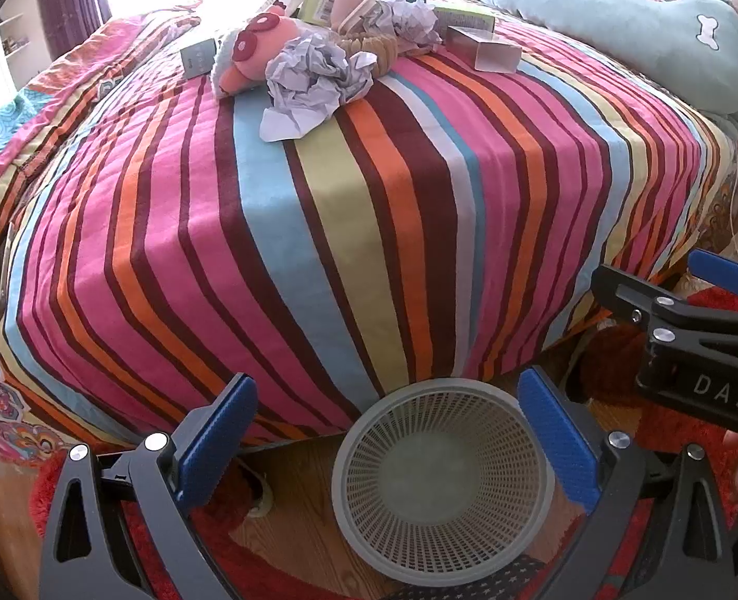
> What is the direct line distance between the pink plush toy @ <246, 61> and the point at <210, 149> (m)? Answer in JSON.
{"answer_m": 0.070}
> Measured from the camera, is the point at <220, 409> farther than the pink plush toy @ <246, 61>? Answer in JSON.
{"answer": false}
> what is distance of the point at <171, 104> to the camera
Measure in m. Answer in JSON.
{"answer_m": 0.249}
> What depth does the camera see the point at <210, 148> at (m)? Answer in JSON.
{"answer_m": 0.182}
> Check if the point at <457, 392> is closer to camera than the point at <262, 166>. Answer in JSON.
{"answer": false}
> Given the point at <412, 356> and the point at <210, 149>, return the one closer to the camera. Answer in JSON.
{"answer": "point at <210, 149>"}
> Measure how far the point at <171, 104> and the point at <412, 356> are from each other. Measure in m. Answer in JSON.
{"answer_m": 0.363}
